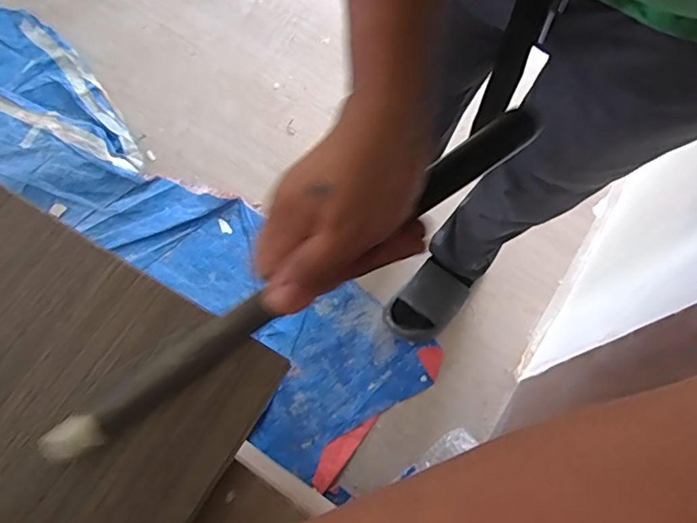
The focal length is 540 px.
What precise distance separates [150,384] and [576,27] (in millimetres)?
446

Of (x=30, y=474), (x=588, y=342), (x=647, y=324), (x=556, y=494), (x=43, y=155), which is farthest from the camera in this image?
(x=43, y=155)

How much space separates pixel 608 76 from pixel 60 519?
0.511 metres

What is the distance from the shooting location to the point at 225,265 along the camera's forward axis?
42.96 inches

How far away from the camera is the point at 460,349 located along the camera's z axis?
3.482 feet

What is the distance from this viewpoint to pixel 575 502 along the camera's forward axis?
0.113 m

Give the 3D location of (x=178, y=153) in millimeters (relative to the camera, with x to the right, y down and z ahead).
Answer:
(-379, -240, 1196)

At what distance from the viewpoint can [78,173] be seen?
115.1cm

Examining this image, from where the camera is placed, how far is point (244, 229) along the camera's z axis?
112.2 centimetres

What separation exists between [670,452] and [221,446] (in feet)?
0.689

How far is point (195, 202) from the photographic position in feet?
3.783

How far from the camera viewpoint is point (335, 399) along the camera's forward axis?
3.382 ft

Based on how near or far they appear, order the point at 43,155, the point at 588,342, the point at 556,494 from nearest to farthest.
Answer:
the point at 556,494 → the point at 588,342 → the point at 43,155

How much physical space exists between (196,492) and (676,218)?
0.742m

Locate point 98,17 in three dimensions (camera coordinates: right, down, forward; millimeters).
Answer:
(-613, -600, 1317)

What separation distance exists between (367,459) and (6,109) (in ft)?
3.606

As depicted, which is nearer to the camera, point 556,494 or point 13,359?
point 556,494

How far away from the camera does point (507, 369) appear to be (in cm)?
104.0

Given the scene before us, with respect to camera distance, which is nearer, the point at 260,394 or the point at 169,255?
the point at 260,394

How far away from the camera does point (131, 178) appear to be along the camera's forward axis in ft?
3.829

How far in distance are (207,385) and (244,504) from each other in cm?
6.3

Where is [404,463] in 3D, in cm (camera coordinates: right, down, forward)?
(10.4, 37.5, 99.7)

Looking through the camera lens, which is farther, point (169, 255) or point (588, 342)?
point (169, 255)
